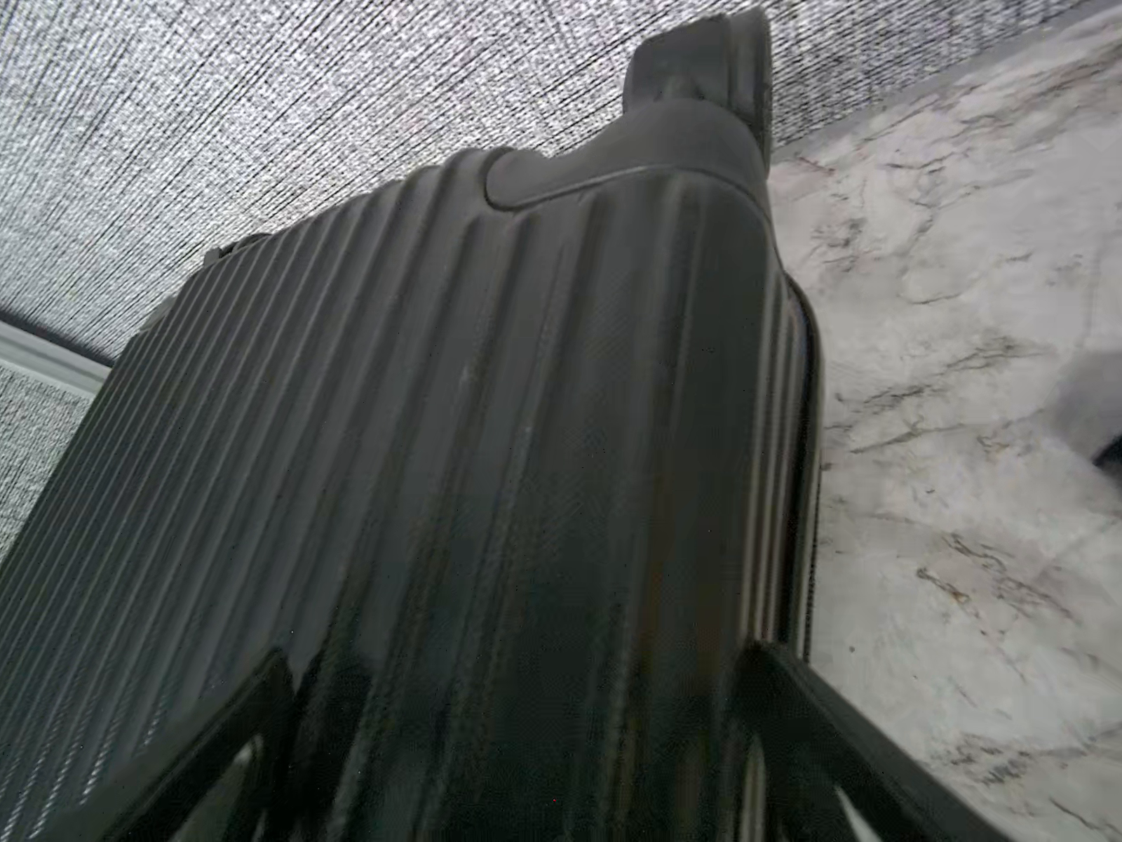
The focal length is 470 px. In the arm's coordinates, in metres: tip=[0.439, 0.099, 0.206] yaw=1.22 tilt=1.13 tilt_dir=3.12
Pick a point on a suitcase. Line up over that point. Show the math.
Suitcase: pixel (450, 438)
Spot straight below the gripper: (527, 678)
Gap right in the picture ≈ -0.005 m
Gap up in the picture ≈ 0.044 m
Picture right, in the arm's axes = (cos(yaw), sin(yaw)) = (cos(1.22), sin(1.22)) = (0.344, 0.939)
Picture up, in the arm's axes = (-sin(yaw), cos(yaw)) = (-0.939, 0.344)
Move = gap right * picture right + gap up * picture up = -0.005 * (0.344, 0.939) + 0.044 * (-0.939, 0.344) = (-0.043, 0.010) m
New position = tip + move = (0.439, 0.099) + (-0.043, 0.010) = (0.396, 0.109) m
Distance to move = sqrt((-0.043)^2 + 0.010^2) = 0.044 m
Lined up already (within 0.02 m)? 0.044 >= 0.02, so no
